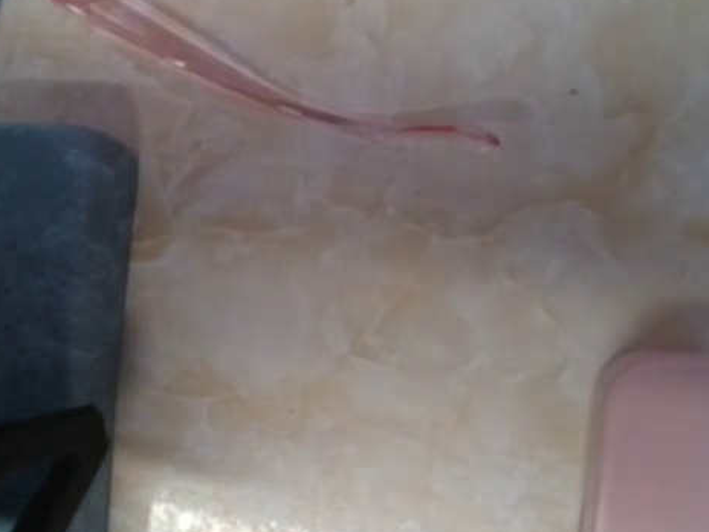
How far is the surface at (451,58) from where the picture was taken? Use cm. about 23.1 cm
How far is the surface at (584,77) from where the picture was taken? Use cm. about 22.3 cm
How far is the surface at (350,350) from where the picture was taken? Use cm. about 23.6 cm
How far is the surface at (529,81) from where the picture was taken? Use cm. about 22.6 cm
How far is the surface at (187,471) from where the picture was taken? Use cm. about 24.7 cm
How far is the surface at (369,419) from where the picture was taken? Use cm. about 23.5 cm
